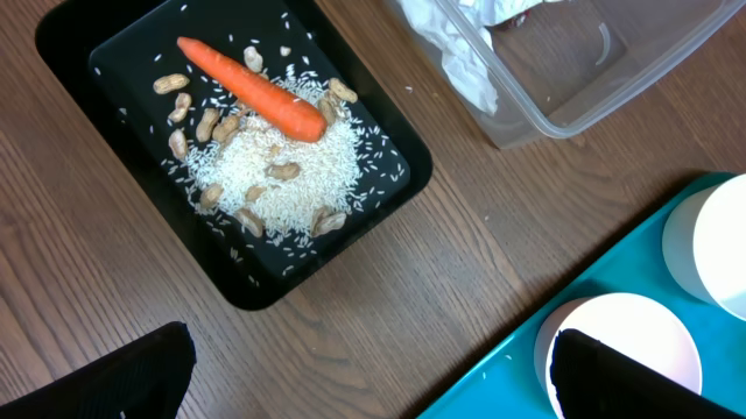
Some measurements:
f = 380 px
[request] Which sideways direction is away from the carrot at x=291, y=114 for the gripper, left or right?
[reply] right
[request] State whether the fingertips appear to the right or left of the black tray at x=68, y=40 in the image.
[reply] right
[request] quick one: in the image, would the black tray at x=68, y=40 go down or up to get to the carrot at x=291, y=114?
[reply] down
